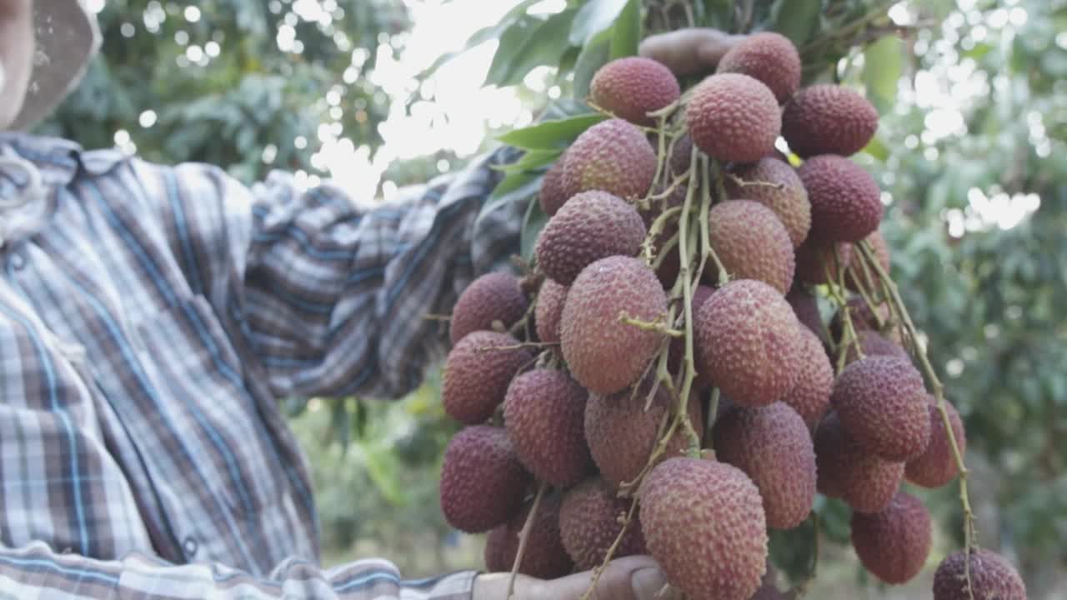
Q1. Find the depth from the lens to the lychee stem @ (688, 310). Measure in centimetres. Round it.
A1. 38 cm

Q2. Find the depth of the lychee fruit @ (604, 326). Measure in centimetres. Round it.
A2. 37 cm

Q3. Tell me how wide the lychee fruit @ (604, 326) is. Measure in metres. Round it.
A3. 0.03 m

